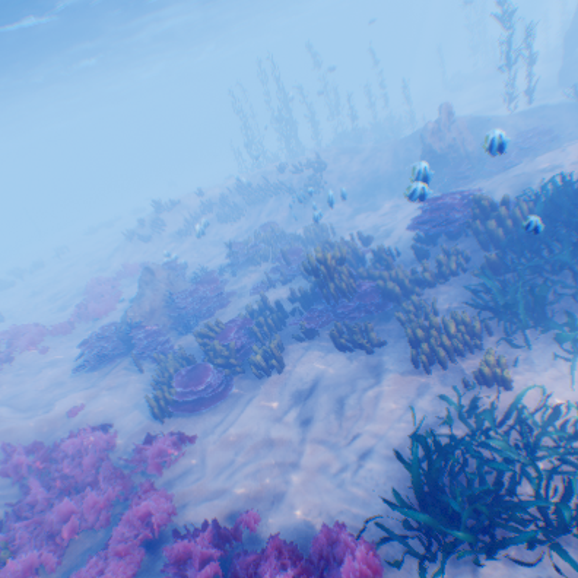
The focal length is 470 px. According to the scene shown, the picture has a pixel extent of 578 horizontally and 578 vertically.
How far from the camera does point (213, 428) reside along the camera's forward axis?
10.0 metres

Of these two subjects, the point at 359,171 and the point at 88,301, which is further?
the point at 359,171

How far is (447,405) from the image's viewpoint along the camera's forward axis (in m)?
8.29

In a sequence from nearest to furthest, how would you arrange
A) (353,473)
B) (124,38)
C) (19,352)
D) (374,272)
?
(353,473) → (374,272) → (19,352) → (124,38)

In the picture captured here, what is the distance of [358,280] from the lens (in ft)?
39.4

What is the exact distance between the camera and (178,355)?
43.8 feet

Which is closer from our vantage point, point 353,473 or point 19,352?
point 353,473

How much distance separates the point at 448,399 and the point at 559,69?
29.4m

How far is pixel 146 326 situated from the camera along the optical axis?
15.2m

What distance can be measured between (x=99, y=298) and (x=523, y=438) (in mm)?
19933

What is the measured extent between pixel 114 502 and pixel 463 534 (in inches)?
266

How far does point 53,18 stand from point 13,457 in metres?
24.7

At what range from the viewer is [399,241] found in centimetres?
1431

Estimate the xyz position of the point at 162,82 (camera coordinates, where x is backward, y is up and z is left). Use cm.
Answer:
(-7831, 3184, 2023)

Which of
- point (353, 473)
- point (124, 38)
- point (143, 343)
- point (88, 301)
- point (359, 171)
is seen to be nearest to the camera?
point (353, 473)

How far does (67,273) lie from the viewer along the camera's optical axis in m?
32.4

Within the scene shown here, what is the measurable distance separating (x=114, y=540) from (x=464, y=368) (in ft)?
22.9

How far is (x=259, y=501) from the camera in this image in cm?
759

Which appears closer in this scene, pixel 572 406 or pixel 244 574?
pixel 244 574

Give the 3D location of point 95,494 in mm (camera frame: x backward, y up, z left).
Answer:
(-8483, -4038, 3807)

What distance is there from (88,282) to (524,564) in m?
24.8

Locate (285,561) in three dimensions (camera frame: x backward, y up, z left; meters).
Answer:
(-5.76, -3.63, 0.05)

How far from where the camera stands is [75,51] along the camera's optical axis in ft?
115
